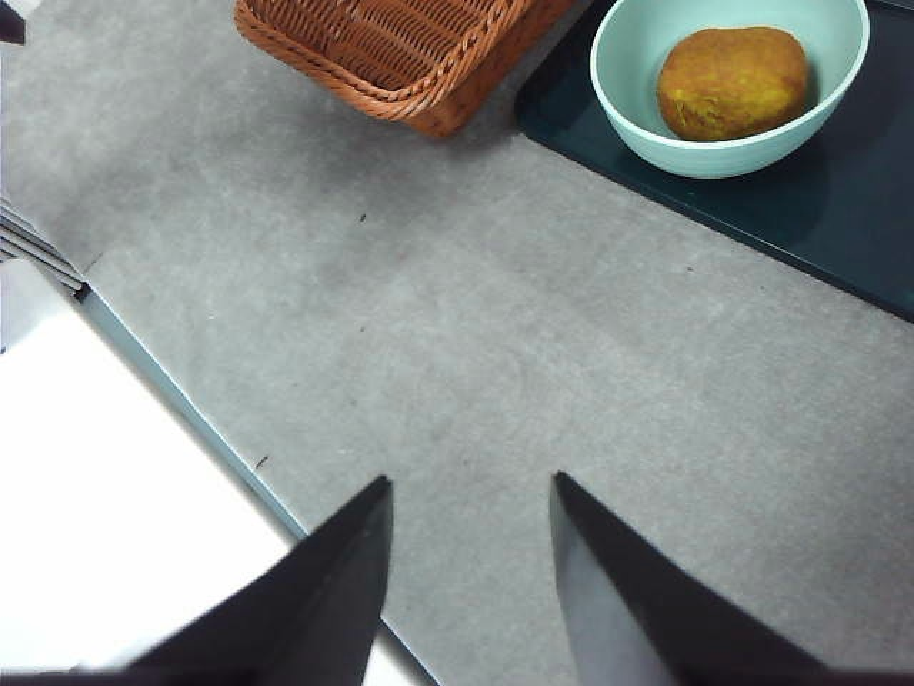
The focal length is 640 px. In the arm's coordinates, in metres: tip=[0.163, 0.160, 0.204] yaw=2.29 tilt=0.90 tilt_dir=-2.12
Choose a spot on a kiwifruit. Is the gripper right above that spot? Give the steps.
Kiwifruit: pixel (731, 85)
Where the gripper would land: (613, 595)
Error right in the image ~ 0.083 m
Error up in the image ~ 0.216 m
Image right, in the arm's axes = (cos(yaw), sin(yaw)) = (cos(2.29), sin(2.29)) = (-0.659, 0.752)
Image up, in the arm's axes = (-sin(yaw), cos(yaw)) = (-0.752, -0.659)
Move = error right * image right + error up * image up = 0.083 * (-0.659, 0.752) + 0.216 * (-0.752, -0.659) = (-0.217, -0.080) m
Target = tip + move = (0.163, 0.160) + (-0.217, -0.080) = (-0.054, 0.080) m
Length of the move = sqrt((-0.217)**2 + (-0.080)**2) = 0.231 m
Lined up (within 0.02 m)? 0.231 >= 0.02, so no
